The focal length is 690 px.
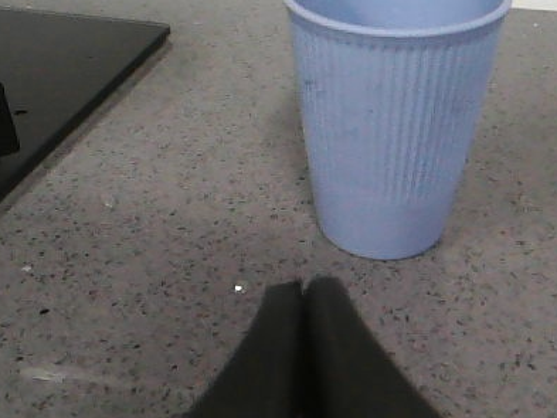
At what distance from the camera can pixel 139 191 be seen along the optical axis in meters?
0.33

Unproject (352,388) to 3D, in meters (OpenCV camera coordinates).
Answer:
(0.008, 0.020, 0.079)

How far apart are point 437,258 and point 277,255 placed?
66 mm

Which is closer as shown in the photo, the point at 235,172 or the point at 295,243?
the point at 295,243

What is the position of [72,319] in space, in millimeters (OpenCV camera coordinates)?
(-76, 40, 267)

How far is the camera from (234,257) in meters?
0.29

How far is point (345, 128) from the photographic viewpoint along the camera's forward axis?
24.2 cm

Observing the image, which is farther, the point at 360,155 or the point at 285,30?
the point at 285,30

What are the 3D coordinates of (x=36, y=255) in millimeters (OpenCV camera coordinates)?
(-100, 19, 296)

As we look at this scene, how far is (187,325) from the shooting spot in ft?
0.86

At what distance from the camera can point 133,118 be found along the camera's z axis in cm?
38.6

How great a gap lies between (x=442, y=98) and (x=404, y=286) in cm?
8.1

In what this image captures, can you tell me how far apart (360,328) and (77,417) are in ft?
0.54

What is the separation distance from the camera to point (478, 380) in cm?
23.8

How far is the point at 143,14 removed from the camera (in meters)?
0.50

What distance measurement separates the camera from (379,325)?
258mm

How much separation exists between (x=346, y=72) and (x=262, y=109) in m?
0.17

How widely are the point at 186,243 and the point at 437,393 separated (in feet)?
0.40

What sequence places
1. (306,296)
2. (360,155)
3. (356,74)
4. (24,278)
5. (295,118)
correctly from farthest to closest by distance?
1. (295,118)
2. (24,278)
3. (360,155)
4. (356,74)
5. (306,296)

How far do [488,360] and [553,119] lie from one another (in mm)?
180

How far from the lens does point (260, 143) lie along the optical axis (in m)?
0.36

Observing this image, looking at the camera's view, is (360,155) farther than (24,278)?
No

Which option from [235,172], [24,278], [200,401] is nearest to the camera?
[200,401]
